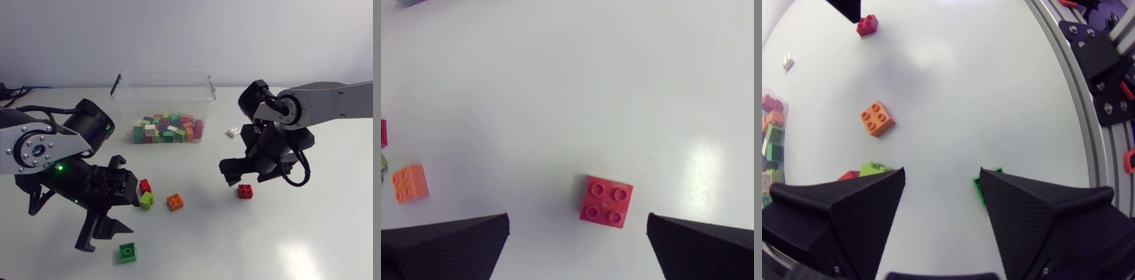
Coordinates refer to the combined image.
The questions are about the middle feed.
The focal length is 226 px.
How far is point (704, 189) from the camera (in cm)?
16.6
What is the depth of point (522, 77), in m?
0.177
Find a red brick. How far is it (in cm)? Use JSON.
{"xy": [606, 201], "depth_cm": 15.3}
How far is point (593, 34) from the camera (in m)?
0.174
